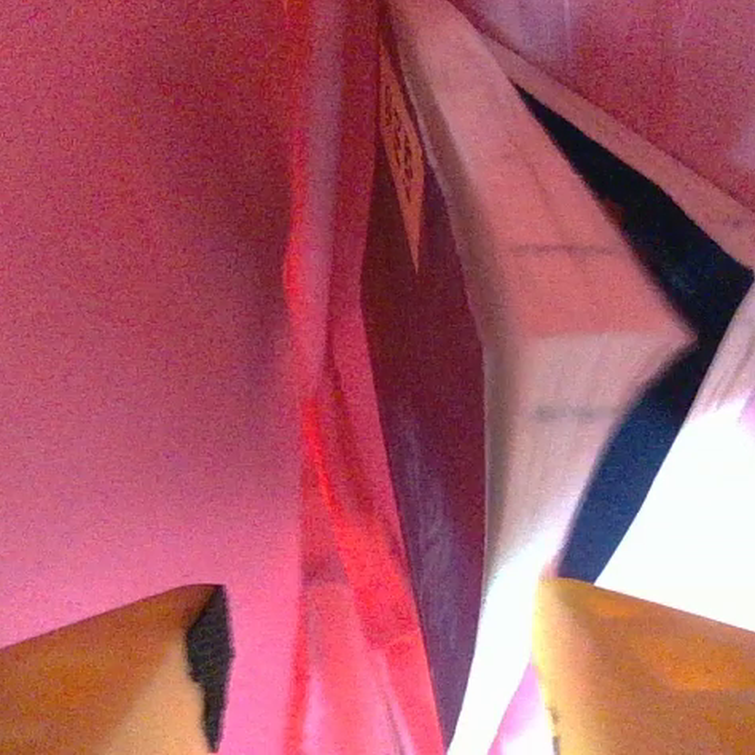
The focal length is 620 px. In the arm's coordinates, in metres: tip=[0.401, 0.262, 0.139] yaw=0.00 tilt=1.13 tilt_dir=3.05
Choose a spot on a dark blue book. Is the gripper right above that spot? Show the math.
Dark blue book: at (556, 309)
Spot straight below the gripper: (468, 578)
Offset right in the image ≈ 0.010 m
Offset up in the image ≈ 0.046 m
Image right, in the arm's axes = (cos(yaw), sin(yaw)) = (cos(0.00), sin(0.00)) = (1.000, 0.000)
Image up, in the arm's axes = (-sin(yaw), cos(yaw)) = (0.000, 1.000)
Move = offset right × image right + offset up × image up = 0.010 × (1.000, 0.000) + 0.046 × (0.000, 1.000) = (0.010, 0.046) m
New position = tip + move = (0.401, 0.262) + (0.010, 0.046) = (0.411, 0.308) m
Distance to move = √(0.010² + 0.046²) = 0.047 m
Lined up (within 0.02 m)? 0.047 ≥ 0.02, so no
